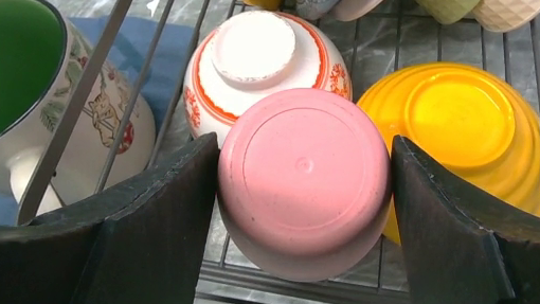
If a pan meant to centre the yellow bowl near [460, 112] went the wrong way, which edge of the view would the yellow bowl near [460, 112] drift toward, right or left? right
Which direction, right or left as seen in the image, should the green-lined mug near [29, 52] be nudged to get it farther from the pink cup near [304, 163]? left
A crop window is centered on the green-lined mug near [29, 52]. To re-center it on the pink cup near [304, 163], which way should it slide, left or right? right
